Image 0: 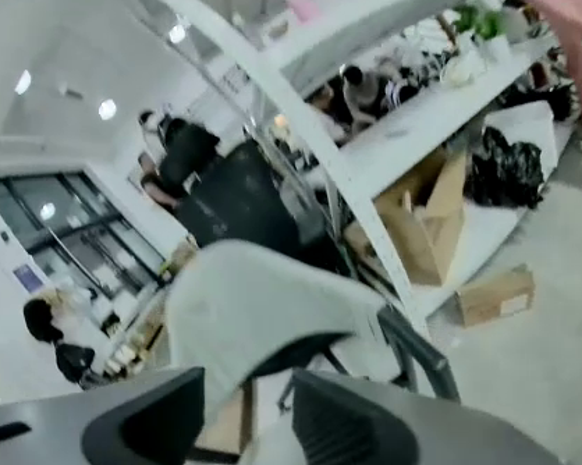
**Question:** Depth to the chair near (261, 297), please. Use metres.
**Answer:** ~0.40 meters

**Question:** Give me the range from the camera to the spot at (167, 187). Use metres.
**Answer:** ~0.88 meters

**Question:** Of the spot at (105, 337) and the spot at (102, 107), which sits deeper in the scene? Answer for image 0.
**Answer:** the spot at (102, 107)

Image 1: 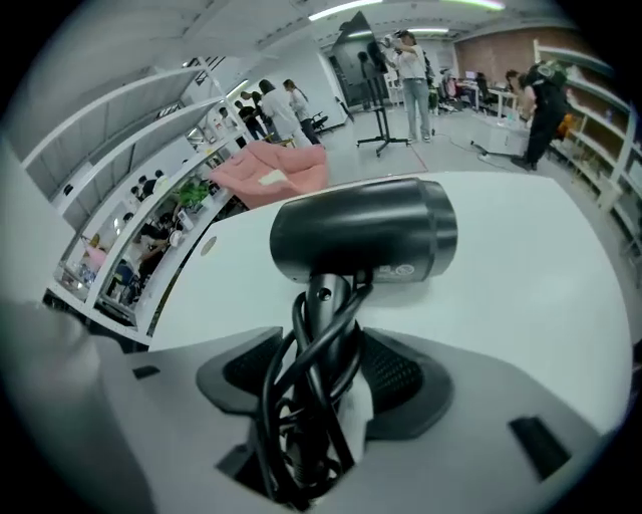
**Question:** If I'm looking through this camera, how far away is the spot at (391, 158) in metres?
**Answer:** ~1.69 meters

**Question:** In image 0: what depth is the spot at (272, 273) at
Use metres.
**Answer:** ~0.37 meters

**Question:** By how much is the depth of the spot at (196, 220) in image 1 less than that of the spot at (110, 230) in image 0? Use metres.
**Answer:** 3.15 meters

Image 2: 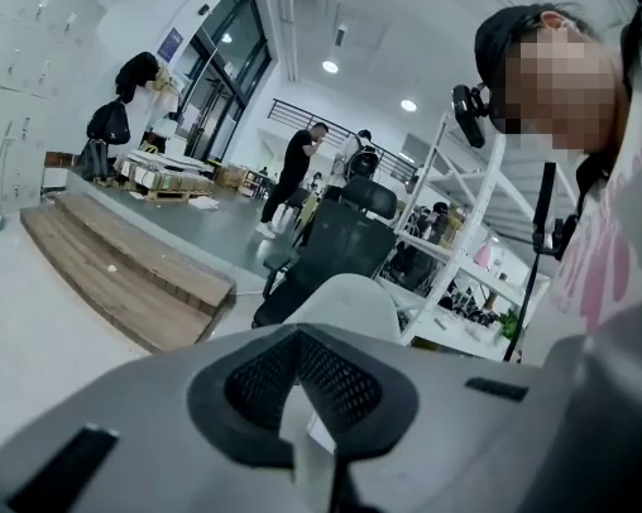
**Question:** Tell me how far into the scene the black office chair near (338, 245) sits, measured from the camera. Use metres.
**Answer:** ~1.11 meters

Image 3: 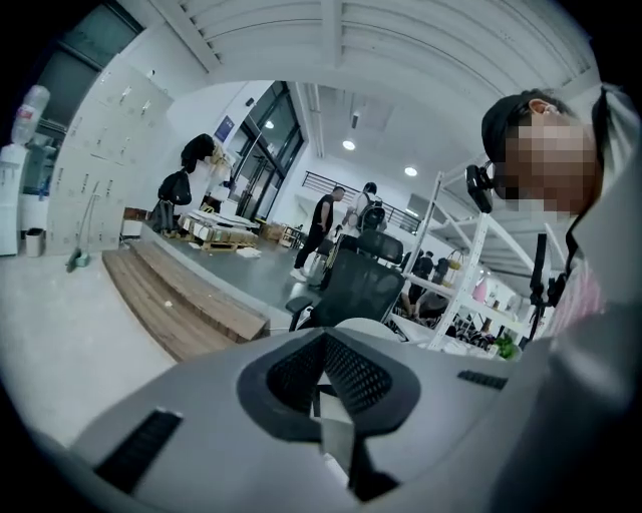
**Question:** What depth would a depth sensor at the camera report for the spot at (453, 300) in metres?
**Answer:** ~0.54 meters

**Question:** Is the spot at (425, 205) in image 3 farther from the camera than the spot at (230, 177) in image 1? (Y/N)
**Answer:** Y

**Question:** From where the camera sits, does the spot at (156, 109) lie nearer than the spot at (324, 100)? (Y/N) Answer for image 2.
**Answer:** Y

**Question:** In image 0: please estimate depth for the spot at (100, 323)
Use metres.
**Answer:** ~2.14 meters

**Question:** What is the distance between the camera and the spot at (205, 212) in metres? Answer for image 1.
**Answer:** ~1.02 meters

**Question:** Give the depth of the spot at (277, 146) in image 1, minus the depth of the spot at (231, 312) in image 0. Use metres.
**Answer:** 0.71 meters

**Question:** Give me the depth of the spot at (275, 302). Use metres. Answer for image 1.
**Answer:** ~0.13 meters

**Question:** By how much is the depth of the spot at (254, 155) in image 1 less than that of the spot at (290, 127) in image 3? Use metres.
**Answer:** 3.18 meters

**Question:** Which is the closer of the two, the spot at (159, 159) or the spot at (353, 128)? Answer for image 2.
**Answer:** the spot at (159, 159)

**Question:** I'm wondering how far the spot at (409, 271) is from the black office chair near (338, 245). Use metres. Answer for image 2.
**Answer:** ~1.81 meters

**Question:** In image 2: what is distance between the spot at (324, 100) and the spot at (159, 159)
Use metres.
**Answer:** ~6.15 meters

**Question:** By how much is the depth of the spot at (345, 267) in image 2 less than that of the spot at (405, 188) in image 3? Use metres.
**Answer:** 4.88 meters

